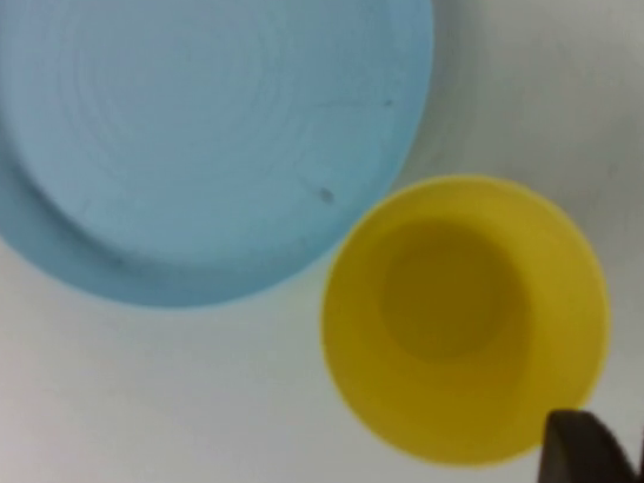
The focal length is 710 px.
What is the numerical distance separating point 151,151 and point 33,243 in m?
0.058

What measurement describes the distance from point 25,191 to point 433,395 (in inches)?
6.96

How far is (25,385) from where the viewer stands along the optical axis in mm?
290

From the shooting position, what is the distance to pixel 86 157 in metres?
0.285

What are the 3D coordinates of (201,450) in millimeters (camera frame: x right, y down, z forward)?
(-48, 84, 283)

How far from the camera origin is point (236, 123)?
10.96 inches

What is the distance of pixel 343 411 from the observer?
0.277 m

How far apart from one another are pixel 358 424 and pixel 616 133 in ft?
0.482

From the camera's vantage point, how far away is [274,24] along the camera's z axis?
276mm

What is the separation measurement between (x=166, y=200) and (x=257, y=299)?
0.053m

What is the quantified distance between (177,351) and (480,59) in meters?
0.163

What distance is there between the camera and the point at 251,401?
11.04 inches

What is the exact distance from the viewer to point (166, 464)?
0.284 m

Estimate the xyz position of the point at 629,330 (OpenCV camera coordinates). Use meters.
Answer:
(0.115, 0.033, 0.265)

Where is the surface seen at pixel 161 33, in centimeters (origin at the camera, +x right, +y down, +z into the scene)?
(-6.2, -8.0, 28.1)

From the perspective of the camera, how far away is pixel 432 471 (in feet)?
0.897

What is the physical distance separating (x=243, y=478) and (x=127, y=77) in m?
0.165

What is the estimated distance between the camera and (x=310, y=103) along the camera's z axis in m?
0.275
